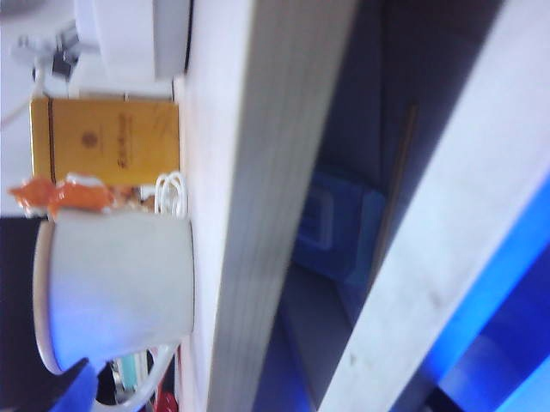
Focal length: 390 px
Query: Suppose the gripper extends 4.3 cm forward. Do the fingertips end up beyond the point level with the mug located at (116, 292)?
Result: no
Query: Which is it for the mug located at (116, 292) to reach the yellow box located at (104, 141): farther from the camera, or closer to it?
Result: farther
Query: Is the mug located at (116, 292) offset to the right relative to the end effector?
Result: no
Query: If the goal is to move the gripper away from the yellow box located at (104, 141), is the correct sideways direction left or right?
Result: right
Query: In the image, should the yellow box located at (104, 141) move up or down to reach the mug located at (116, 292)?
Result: down
